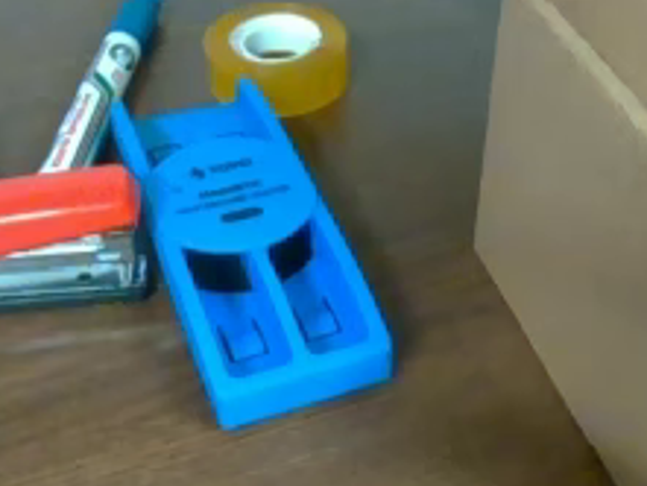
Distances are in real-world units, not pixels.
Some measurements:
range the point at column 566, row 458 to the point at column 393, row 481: 0.050 m.
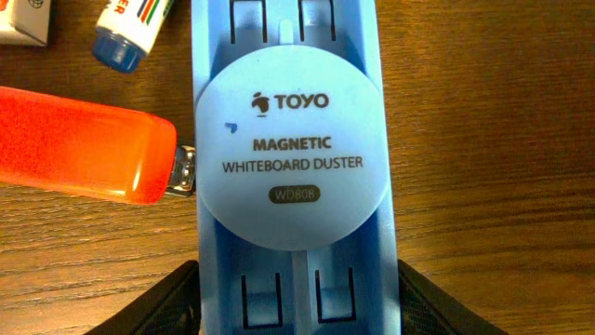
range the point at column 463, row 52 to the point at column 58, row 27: 0.147 m.
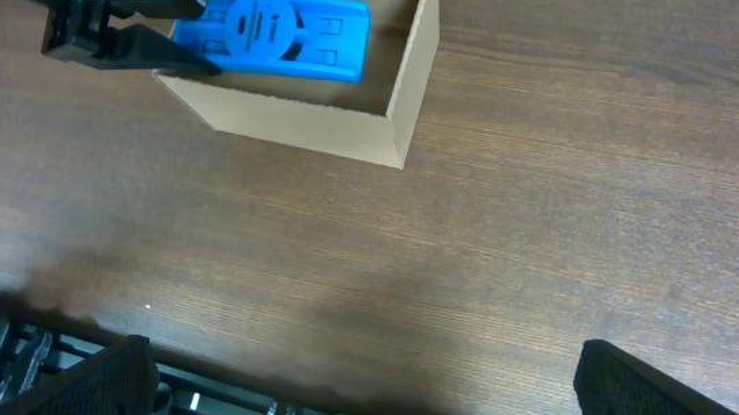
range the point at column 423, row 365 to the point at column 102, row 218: 0.334 m.
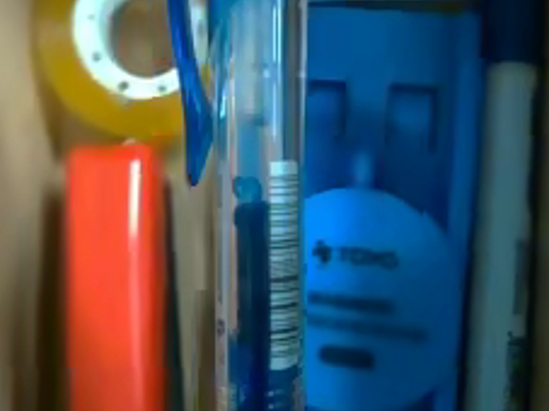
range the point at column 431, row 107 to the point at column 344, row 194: 0.030 m.
